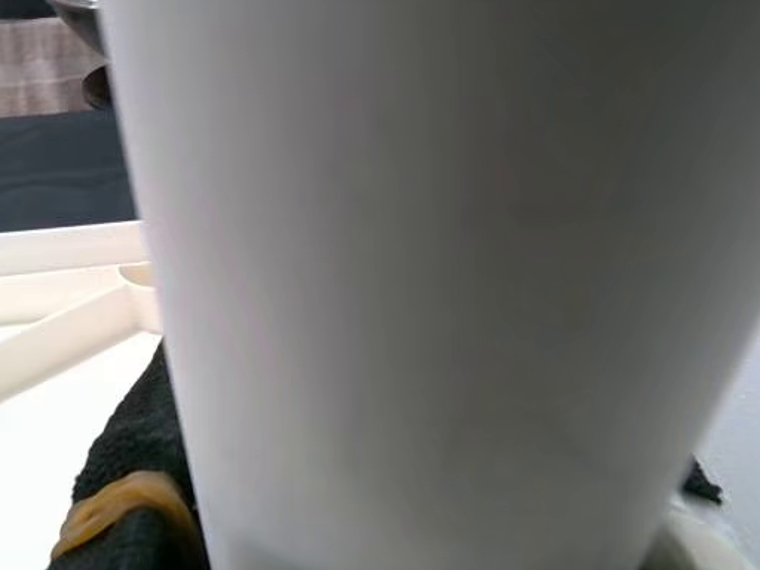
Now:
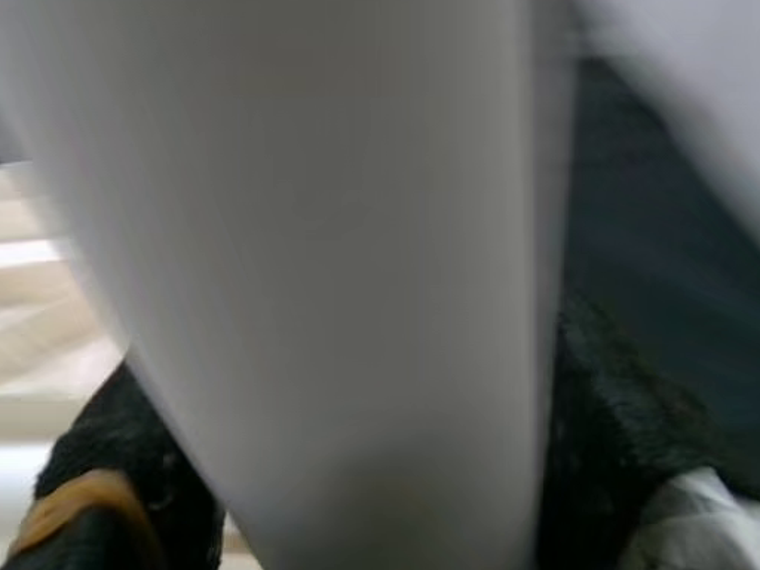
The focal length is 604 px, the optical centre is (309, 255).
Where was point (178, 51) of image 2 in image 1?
out of view
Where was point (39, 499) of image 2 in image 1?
on the gripper
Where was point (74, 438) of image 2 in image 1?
on the gripper
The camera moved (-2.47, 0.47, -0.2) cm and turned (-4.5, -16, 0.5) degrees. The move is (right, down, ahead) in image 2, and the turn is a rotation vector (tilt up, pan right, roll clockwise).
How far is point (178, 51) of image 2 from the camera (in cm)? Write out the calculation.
Match in image 1: out of view, so can't triangulate
Estimated depth ≈ 4.7 cm
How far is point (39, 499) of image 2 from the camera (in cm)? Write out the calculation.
Match in image 1: it moves with the camera, so can't triangulate
Estimated depth ≈ 5.9 cm
